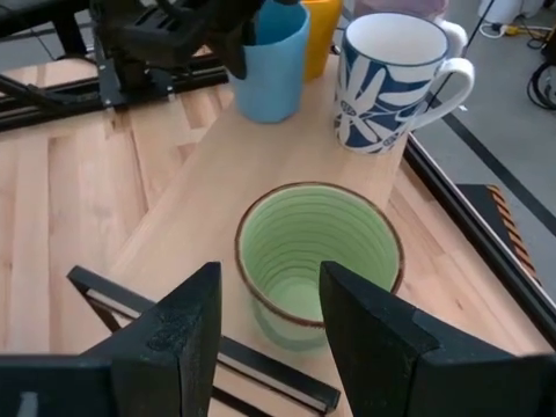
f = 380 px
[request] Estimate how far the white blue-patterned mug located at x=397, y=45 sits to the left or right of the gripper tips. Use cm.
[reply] The side-to-side move that centers the gripper on the white blue-patterned mug located at x=397, y=45 is 12.1cm to the right.
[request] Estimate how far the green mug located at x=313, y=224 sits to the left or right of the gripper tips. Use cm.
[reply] The side-to-side move that centers the gripper on the green mug located at x=313, y=224 is 3.7cm to the right.
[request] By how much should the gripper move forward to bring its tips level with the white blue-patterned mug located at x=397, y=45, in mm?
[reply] The approach depth from the fingertips to the white blue-patterned mug located at x=397, y=45 is about 243mm.
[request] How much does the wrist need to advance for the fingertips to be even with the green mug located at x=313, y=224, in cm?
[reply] Measured along the approach axis, the fingertips are short of the green mug located at x=313, y=224 by 12.3cm.
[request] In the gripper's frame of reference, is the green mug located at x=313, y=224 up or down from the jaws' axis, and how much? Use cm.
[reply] The up/down offset of the green mug located at x=313, y=224 from the tool axis, in the gripper's own frame, is 3.6cm down.
